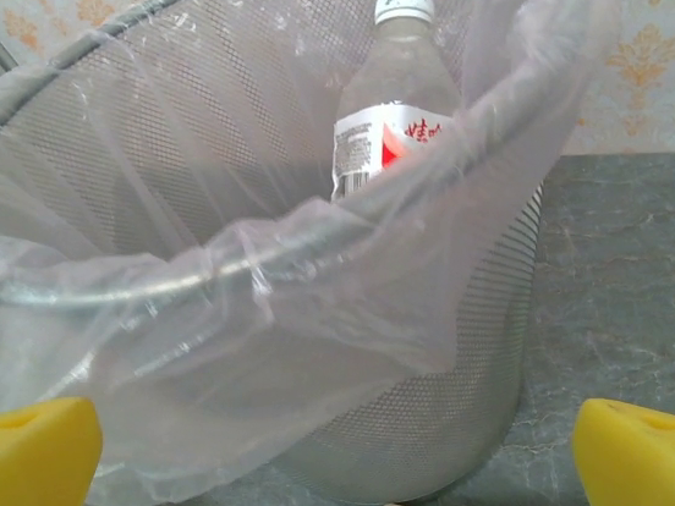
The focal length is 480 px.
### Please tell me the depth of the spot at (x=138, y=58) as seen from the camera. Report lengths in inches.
11.1in

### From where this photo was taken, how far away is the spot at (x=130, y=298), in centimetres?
10.6cm

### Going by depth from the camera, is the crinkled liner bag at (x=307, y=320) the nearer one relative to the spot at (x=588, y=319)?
yes

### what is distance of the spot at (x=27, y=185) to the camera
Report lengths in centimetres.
22.0cm

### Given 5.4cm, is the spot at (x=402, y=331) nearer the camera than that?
no

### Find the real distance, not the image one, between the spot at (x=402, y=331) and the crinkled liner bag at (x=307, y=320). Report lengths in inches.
1.3in

